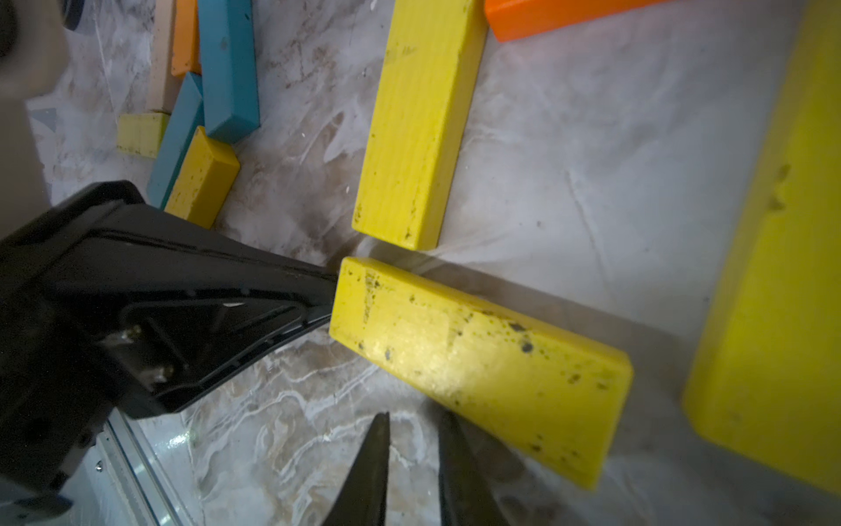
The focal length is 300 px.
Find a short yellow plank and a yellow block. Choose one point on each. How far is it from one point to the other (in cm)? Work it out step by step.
Short yellow plank: at (211, 165), depth ~ 16.0 cm
Yellow block: at (439, 30), depth ~ 8.7 cm
Offset in the image plane ~ 11.8 cm
Depth offset = 16.0 - 8.7 = 7.3 cm
Distance = sqrt(offset in the image plane**2 + depth offset**2) = sqrt(11.8**2 + 7.3**2) = 13.9 cm
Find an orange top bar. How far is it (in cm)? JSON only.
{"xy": [518, 19], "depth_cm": 8.1}
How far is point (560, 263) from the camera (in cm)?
8.2
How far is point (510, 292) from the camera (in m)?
0.090
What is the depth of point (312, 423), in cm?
13.7
